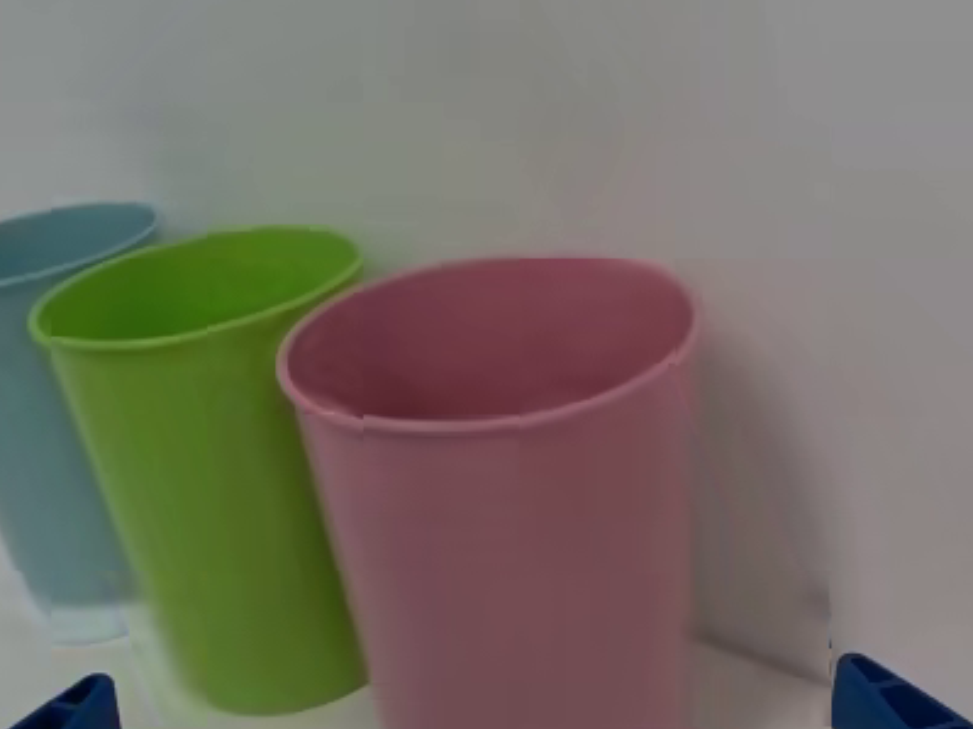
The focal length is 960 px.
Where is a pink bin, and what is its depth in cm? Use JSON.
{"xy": [506, 561], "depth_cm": 33.0}
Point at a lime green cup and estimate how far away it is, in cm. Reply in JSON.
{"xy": [213, 464], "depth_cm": 43.4}
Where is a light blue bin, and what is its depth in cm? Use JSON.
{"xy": [30, 391], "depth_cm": 53.2}
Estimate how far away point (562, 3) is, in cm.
40.1
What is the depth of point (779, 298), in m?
0.402
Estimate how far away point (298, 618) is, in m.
0.483
